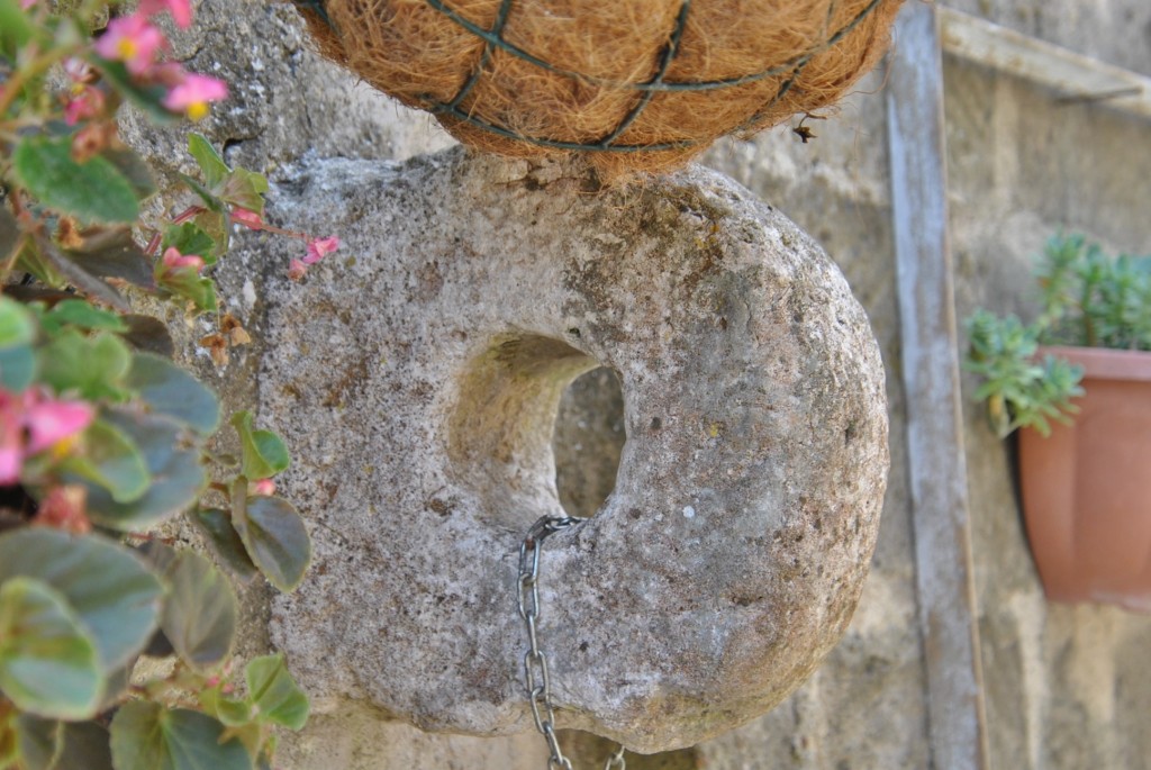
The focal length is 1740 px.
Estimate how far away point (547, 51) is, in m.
0.780
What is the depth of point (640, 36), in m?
0.770
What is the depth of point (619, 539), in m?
0.938
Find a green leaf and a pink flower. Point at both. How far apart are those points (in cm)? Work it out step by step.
Green leaf: pixel (74, 182), depth ≈ 67.8 cm
Pink flower: pixel (53, 422), depth ≈ 59.6 cm
Gap in the image plane ≈ 9.3 cm
Depth gap = 67.8 − 59.6 = 8.2 cm
Total distance = √(gap in the image plane² + depth gap²) = √(9.3² + 8.2²) = 12.4 cm
